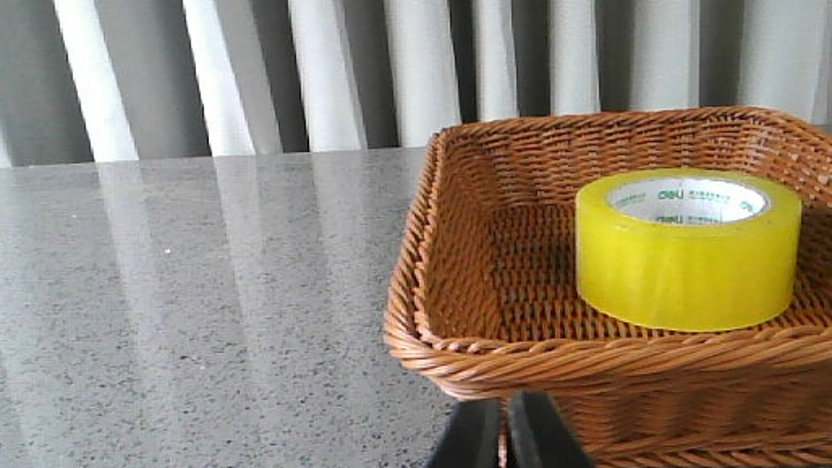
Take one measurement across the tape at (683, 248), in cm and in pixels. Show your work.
Actual size ≈ 10.4 cm
Edge pixels: (577, 250), (795, 250)
Apparent size = 795 - 577 = 218 px
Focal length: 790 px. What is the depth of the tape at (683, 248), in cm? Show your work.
Distance from the camera = focal length · actual size / apparent size = 790 · 10.4 / 218 = 37.7 cm
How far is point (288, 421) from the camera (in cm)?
34.4
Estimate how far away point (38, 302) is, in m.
0.47
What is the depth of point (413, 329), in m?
0.28
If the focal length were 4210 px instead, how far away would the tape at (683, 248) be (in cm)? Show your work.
Distance from the camera = focal length · actual size / apparent size = 4210 · 10.4 / 218 = 200.8 cm
